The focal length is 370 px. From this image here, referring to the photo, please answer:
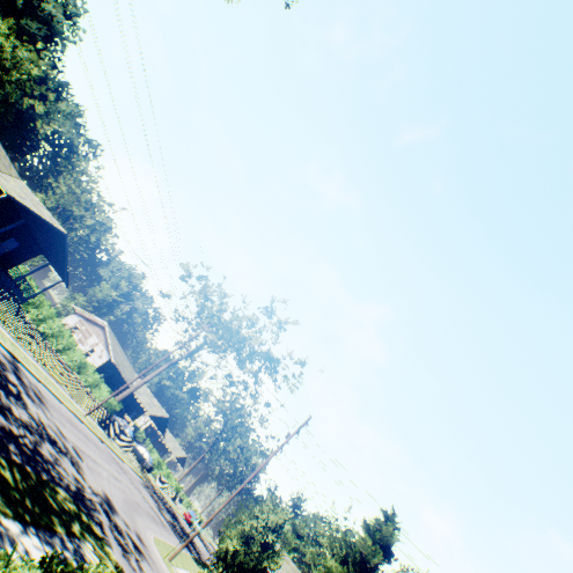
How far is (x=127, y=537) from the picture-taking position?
1603 cm

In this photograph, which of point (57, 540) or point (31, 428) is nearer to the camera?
point (57, 540)

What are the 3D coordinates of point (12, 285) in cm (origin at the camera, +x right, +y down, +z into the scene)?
(-2344, -14, 3022)

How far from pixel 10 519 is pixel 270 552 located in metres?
20.3

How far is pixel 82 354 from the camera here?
36.6 m

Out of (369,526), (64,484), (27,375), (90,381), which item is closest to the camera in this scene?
(64,484)

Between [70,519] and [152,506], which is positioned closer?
[70,519]

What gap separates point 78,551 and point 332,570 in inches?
1693

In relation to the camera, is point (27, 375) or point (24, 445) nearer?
point (24, 445)

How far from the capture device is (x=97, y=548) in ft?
36.6

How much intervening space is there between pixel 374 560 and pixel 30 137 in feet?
286

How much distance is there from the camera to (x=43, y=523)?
8.62 m

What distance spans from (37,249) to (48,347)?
55.0 feet

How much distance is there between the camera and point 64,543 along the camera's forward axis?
9050 mm

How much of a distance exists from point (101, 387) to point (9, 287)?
12030 mm

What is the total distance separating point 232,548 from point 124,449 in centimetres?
2306

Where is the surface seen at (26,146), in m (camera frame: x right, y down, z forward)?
(-49.87, -26.76, 66.88)

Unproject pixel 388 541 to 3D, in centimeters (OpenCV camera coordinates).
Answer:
(1160, 2956, 4507)

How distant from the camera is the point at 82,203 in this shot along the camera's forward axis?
7476 centimetres

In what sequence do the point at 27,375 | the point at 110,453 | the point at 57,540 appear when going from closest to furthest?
the point at 57,540, the point at 27,375, the point at 110,453

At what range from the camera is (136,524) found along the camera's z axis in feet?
64.0

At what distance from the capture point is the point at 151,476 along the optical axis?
53164 millimetres

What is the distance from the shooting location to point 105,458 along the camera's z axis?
2460cm
